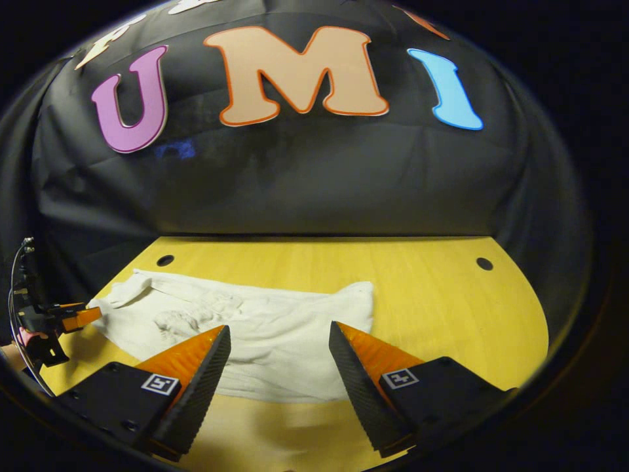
**Question:** camera-to-spot at pixel (275, 115) minus camera-to-trousers seen at (263, 334) in centimeters?
**Answer:** 6.1 centimetres

**Question:** Less than 80 centimetres between the lens and the spot at pixel (210, 211)?
**Answer:** Yes

**Question:** Which of these is closer to the viewer: the spot at pixel (233, 303) or the spot at pixel (223, 193)?
**Answer:** The spot at pixel (233, 303)

**Question:** please estimate depth for the spot at pixel (106, 290)
Report lengths in centimeters.
**Answer:** 34.1 centimetres

